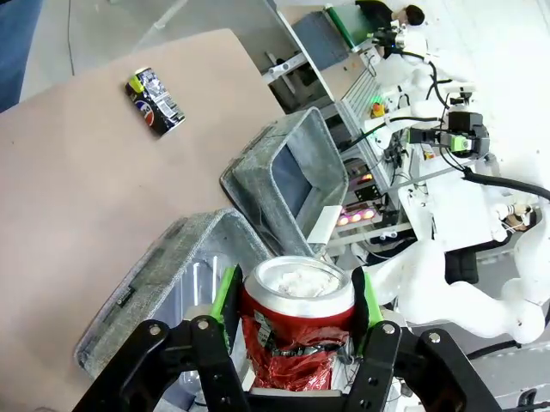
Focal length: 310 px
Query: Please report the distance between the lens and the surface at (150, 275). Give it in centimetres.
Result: Approx. 33.4 centimetres.
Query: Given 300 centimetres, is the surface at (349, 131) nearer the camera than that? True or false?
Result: True.
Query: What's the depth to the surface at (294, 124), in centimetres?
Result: Approx. 56.9 centimetres.
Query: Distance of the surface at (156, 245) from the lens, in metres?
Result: Approx. 0.379 metres.
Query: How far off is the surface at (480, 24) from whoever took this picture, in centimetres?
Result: Approx. 179.3 centimetres.
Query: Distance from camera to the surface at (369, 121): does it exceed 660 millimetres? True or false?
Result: True.
